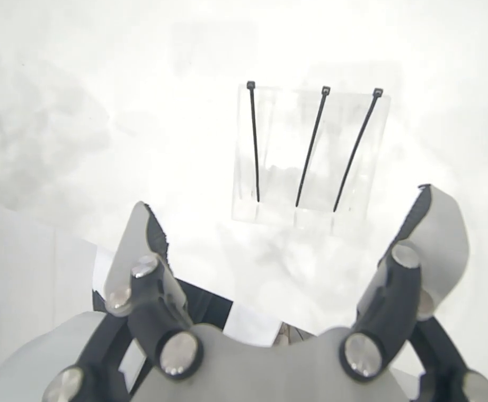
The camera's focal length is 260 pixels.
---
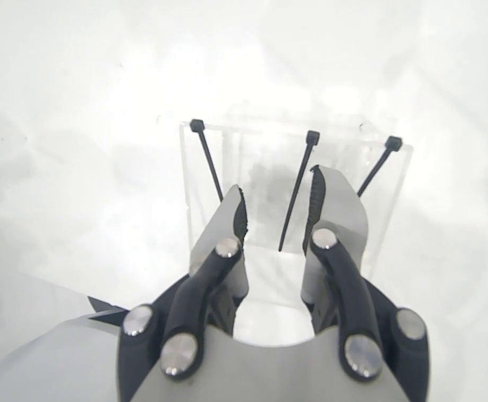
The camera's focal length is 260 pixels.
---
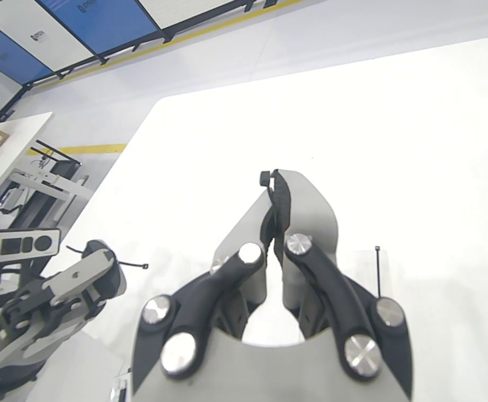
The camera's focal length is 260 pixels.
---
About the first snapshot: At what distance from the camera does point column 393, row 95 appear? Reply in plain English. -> From where the picture was taken, point column 393, row 95 is about 15.2 centimetres away.
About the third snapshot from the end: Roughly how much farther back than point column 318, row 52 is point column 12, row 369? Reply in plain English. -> The additional distance from the camera to point column 12, row 369, beyond point column 318, row 52, is 21.1 centimetres.
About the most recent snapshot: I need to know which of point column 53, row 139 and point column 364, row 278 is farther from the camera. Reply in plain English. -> Seen from the camera, of point column 53, row 139 and point column 364, row 278 the further one is point column 53, row 139.
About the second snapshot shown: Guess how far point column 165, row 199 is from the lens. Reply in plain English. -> The photo places point column 165, row 199 at a depth of 17.1 centimetres.
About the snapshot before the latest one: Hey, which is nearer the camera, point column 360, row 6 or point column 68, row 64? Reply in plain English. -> Between point column 360, row 6 and point column 68, row 64, the lens is nearest to point column 360, row 6.
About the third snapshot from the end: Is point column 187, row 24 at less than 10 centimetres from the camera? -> no
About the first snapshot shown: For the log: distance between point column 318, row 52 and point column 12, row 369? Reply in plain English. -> A string stretched from point column 318, row 52 to point column 12, row 369 would measure 52.9 centimetres.
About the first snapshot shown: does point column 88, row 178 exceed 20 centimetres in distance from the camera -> yes
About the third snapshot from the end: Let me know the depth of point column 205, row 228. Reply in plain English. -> The range from the camera to point column 205, row 228 is 23.1 centimetres.
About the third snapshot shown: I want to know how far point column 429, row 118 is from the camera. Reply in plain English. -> From where the picture was taken, point column 429, row 118 is about 29.6 centimetres away.
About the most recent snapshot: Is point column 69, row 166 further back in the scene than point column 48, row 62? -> no
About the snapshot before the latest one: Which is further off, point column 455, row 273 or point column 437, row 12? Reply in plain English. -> Between point column 455, row 273 and point column 437, row 12, the more distant from the lens is point column 455, row 273.
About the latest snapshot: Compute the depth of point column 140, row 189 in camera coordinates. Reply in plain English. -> The range from the camera to point column 140, row 189 is 57.0 centimetres.
